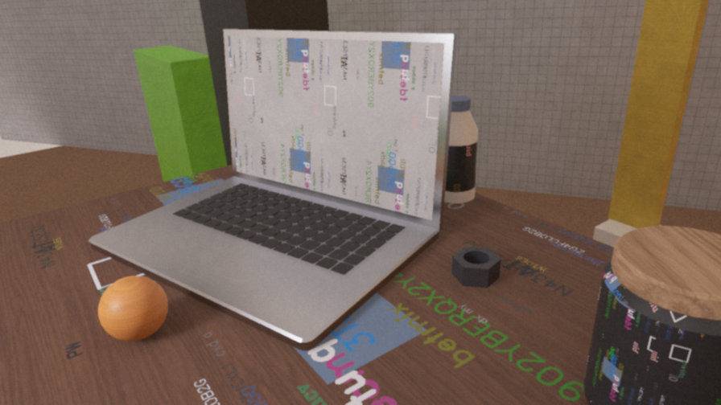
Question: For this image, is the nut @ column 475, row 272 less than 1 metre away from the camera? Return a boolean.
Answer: true

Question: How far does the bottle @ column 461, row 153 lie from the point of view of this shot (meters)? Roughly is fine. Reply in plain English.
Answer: I'd say 0.60 metres.

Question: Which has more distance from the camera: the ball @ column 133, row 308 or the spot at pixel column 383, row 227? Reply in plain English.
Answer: It's the spot at pixel column 383, row 227.

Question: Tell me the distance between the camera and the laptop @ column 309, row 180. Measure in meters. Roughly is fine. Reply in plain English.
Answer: It's 0.64 metres away.

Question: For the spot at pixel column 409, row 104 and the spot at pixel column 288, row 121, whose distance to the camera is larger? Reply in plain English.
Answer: I'd go with the spot at pixel column 288, row 121.

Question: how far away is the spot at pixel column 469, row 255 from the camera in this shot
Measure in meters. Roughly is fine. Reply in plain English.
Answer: Somewhere near 0.48 metres.

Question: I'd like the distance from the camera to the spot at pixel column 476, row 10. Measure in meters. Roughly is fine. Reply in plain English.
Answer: The camera is 2.63 metres from the spot at pixel column 476, row 10.

